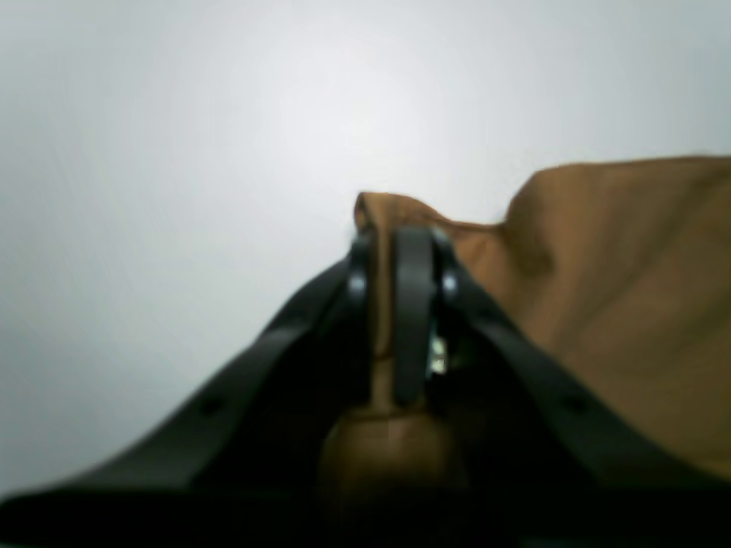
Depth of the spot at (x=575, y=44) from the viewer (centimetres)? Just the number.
12.7

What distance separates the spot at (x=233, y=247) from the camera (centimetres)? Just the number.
13.3

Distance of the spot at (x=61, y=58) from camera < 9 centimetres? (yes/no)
No

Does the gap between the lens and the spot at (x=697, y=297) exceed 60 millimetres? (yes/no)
Yes

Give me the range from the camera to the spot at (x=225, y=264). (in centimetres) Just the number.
13.4

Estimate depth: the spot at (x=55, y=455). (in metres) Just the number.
0.138

